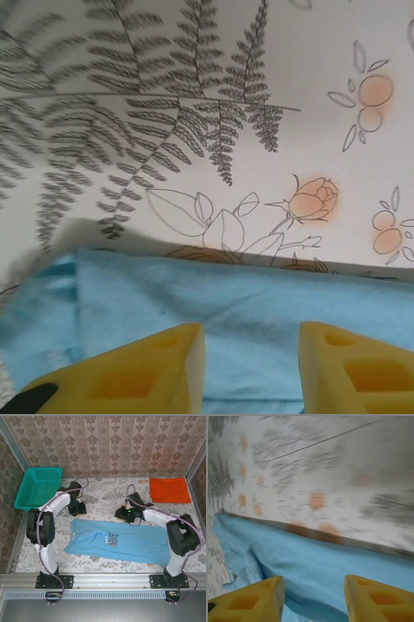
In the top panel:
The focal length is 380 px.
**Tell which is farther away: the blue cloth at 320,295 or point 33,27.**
The blue cloth at 320,295

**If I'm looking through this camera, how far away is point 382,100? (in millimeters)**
~129 millimeters

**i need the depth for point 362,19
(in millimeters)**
~118 millimeters

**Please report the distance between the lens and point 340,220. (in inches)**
~5.7 inches

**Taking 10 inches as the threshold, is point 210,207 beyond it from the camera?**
No

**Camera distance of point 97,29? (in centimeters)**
~11.4 centimeters

